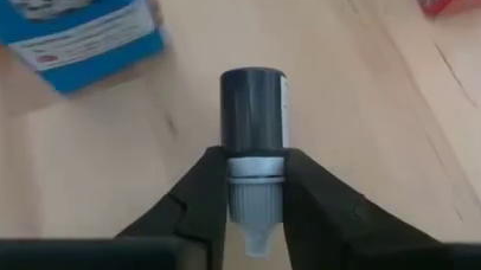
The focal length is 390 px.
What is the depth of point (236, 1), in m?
0.142
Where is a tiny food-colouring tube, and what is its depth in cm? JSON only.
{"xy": [254, 123], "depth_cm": 9.6}
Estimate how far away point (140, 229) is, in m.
0.062
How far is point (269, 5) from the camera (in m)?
0.141
